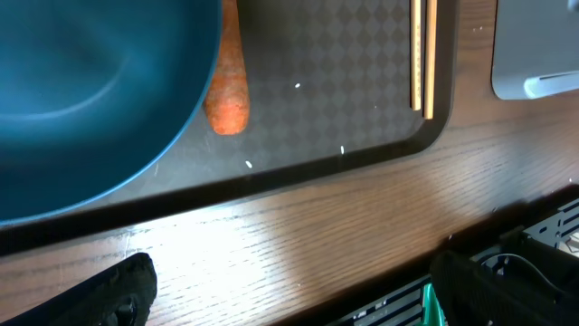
- Please say if the large dark blue bowl near (107, 60) is on the left or right of the tool.
- left
- Give the two-axis move, ignoring depth, that centers the gripper on the carrot near (228, 95).
- left 0.037 m, up 0.032 m
- please estimate depth for the large dark blue bowl near (107, 60)
- 0.168 m
- How far ahead along the tool axis is the carrot near (228, 95) from the TCP?
- 0.104 m
- Before grasping, in my camera's picture, do I need to go up or down to point straight at the large dark blue bowl near (107, 60)?
- up
